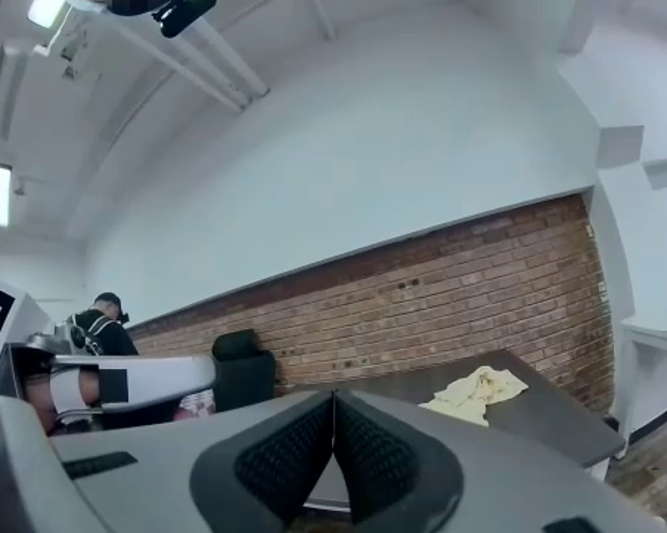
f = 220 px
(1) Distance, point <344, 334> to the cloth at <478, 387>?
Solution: Approximately 74.0 centimeters.
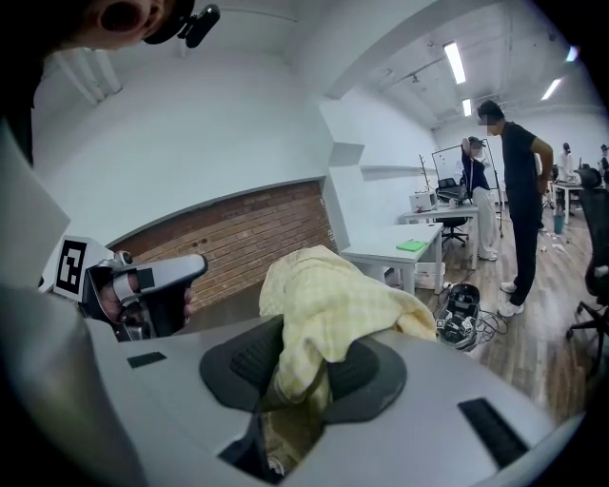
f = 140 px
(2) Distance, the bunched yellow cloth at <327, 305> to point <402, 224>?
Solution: Approximately 253.7 centimeters.
